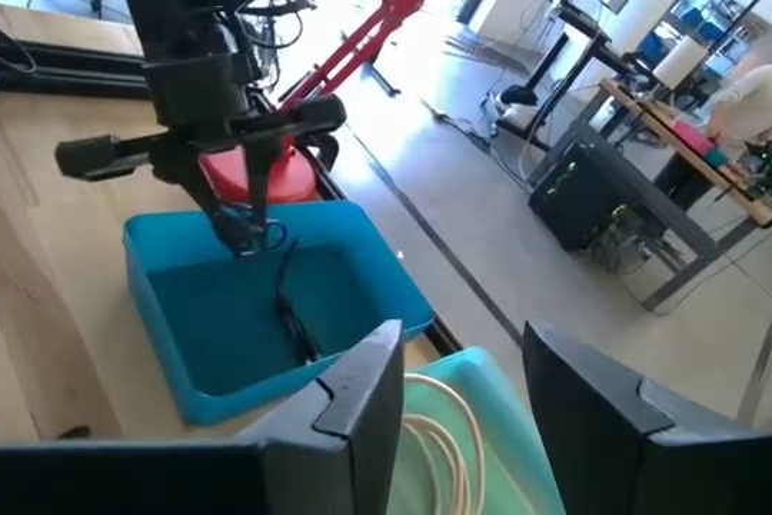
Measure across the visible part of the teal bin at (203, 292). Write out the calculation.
Physical span ≈ 26.3 cm
Edge pixels: (148, 331), (381, 239)
Span in pixels = √((381 - 148)² + (331 - 239)²) = 251 px
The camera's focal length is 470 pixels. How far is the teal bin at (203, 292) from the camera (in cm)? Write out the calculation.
Depth = focal length · physical span / span in pixels = 470 · 26.3 / 251 = 49.2 cm
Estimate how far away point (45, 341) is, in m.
0.362
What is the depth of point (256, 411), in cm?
40.5
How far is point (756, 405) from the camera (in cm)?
262.6
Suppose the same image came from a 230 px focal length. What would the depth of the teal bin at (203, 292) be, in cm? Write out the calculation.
Depth = focal length · physical span / span in pixels = 230 · 26.3 / 251 = 24.1 cm
